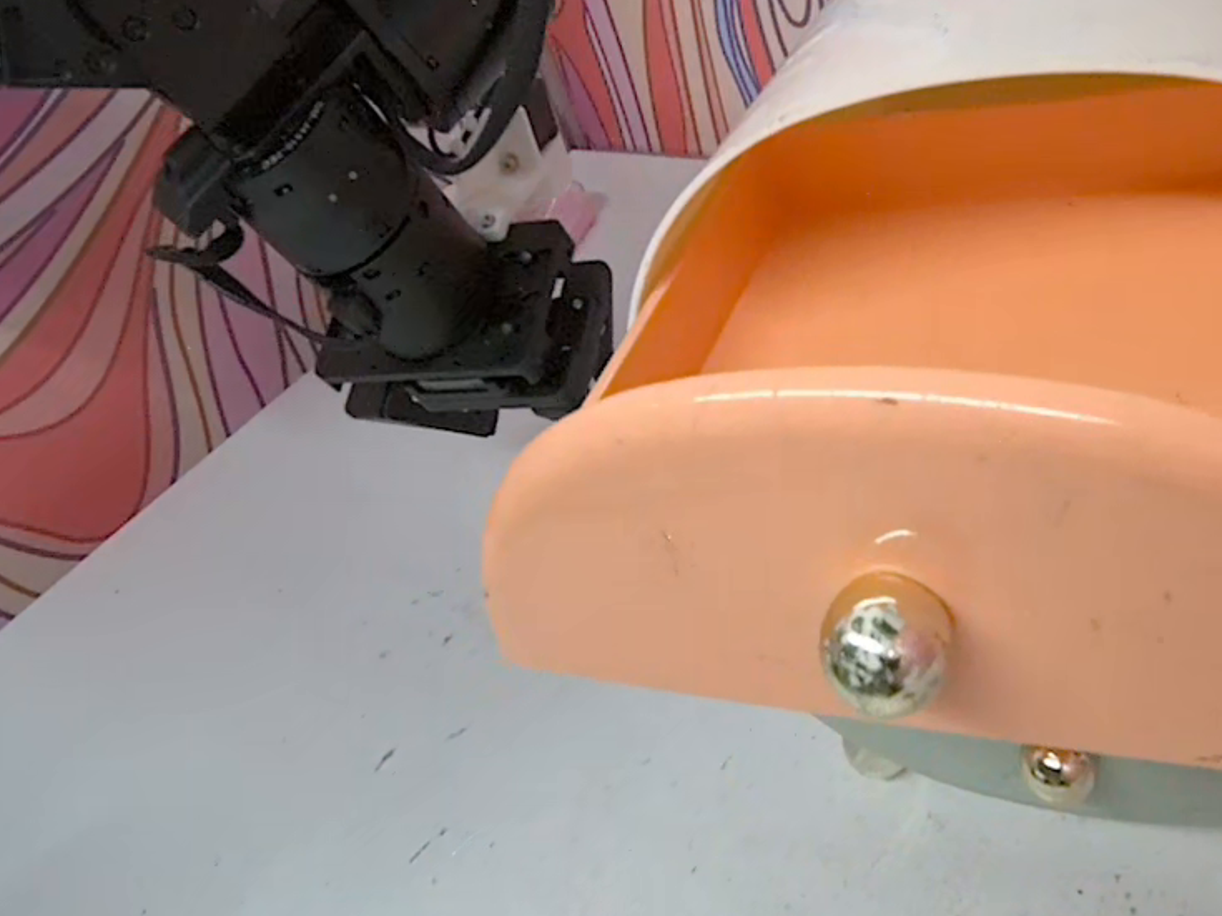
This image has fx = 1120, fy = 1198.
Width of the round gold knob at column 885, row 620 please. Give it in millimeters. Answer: 22mm
